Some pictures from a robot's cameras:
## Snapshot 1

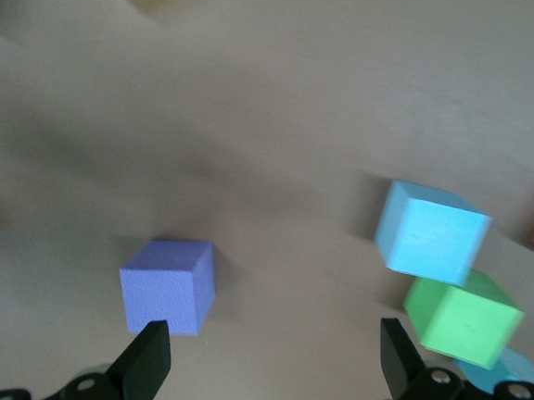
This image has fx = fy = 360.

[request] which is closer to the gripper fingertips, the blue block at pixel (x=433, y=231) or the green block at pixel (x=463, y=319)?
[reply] the blue block
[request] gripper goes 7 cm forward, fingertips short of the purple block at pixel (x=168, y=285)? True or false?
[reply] true
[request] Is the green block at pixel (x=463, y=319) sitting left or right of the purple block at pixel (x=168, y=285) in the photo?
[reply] right
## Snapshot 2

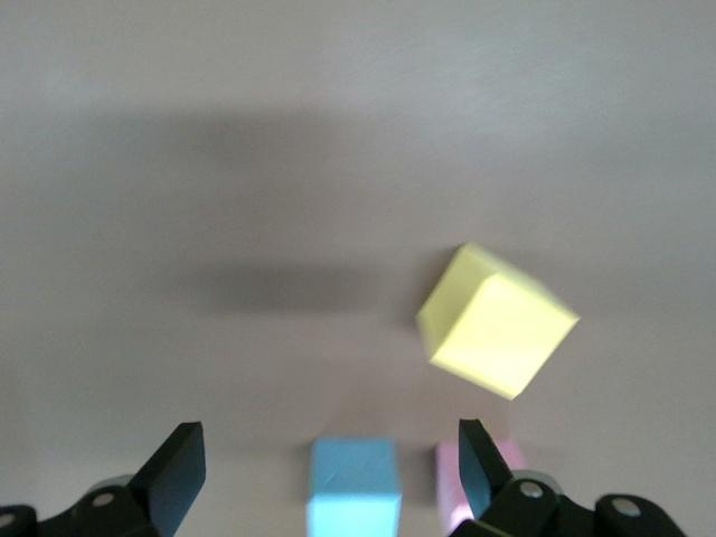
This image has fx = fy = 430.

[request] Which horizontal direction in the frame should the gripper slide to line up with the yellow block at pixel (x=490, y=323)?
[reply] right
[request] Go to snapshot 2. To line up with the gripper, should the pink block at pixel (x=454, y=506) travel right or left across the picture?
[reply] left
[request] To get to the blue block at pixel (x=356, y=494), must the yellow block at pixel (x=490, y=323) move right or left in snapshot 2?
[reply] left
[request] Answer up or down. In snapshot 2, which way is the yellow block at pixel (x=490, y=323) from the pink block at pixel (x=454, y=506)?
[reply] up
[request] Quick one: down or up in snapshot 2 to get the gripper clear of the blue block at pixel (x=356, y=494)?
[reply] up
